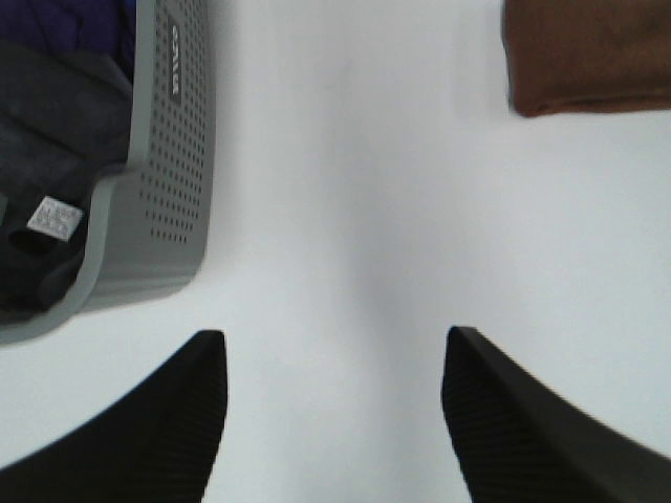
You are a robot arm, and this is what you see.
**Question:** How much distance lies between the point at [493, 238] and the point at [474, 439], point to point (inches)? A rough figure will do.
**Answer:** 13 in

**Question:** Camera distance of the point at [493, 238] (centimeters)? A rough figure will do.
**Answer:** 42 cm

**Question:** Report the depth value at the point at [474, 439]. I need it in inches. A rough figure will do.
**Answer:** 4 in

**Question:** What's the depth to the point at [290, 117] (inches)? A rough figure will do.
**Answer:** 17 in

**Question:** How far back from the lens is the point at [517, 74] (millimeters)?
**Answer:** 404 mm

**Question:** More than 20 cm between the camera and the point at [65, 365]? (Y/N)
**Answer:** Y

